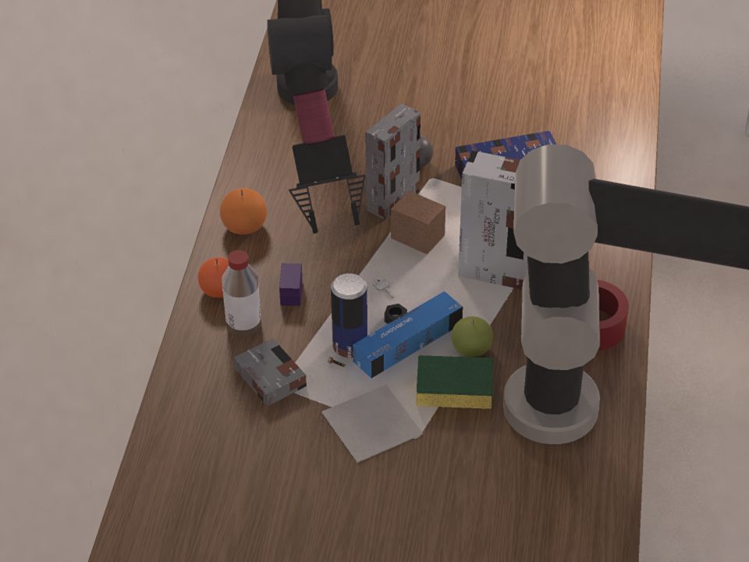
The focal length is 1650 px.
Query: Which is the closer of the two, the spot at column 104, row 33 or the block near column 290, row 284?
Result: the block near column 290, row 284
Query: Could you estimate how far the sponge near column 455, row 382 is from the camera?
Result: 2.40 meters
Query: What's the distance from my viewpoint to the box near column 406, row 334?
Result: 2.46 meters
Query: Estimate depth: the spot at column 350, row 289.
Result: 2.40 meters
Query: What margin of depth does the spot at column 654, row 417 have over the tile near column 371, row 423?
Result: 1.19 meters
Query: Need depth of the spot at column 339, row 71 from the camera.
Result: 2.99 meters
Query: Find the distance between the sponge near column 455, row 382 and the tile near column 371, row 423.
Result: 0.14 meters
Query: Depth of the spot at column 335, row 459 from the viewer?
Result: 2.34 meters
